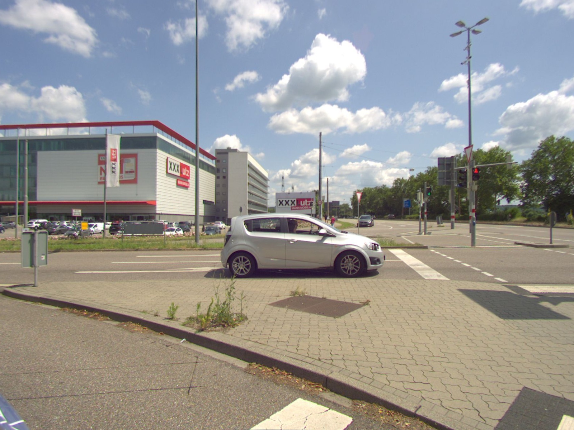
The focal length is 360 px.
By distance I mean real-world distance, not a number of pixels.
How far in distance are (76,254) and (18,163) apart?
124 ft

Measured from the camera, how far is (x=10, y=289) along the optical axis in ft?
23.9

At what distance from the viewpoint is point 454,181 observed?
104 ft

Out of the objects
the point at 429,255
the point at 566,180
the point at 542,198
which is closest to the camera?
the point at 429,255

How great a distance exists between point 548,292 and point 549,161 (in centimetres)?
7179

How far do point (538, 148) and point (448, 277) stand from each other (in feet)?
230

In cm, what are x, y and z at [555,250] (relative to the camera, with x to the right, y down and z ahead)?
(968, 125, 1340)

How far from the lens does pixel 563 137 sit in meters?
62.9

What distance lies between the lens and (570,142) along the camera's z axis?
60.6 m

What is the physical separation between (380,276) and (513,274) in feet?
10.3

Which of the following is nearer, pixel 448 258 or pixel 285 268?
pixel 285 268

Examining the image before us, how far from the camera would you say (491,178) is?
8131 cm

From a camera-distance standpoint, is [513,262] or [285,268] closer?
[285,268]

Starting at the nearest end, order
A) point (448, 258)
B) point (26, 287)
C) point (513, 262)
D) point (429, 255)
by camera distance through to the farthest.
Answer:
point (26, 287) → point (513, 262) → point (448, 258) → point (429, 255)

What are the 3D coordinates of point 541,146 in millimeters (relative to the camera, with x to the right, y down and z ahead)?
(43635, -11482, 63569)

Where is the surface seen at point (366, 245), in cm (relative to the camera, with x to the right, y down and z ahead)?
(176, 66, 805)

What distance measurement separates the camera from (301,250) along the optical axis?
27.0 feet

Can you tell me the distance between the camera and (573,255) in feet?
39.0

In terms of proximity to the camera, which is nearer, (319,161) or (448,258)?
(448,258)

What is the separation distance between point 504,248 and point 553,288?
8444 mm

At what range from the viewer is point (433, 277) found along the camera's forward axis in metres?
8.26

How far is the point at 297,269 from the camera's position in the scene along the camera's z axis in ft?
27.0

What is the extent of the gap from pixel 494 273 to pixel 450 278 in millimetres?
1335
